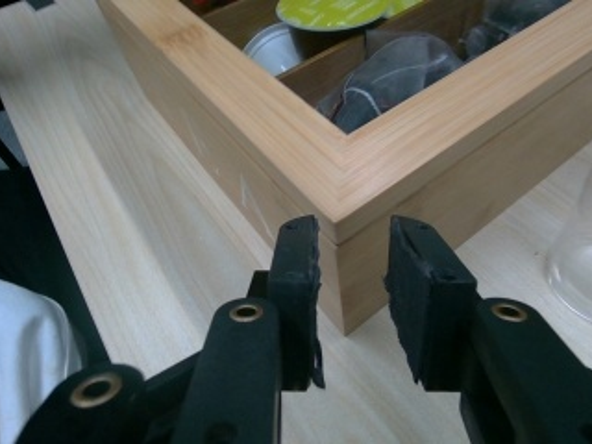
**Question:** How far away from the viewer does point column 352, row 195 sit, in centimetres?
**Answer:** roughly 10.9 centimetres

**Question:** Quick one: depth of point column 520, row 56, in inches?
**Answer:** roughly 5.4 inches

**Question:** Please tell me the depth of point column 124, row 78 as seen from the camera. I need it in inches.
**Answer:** roughly 12.4 inches

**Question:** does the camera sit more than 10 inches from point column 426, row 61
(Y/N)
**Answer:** N

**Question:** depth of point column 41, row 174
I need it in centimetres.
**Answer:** roughly 26.3 centimetres

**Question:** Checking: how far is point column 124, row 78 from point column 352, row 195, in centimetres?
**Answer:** roughly 27.3 centimetres

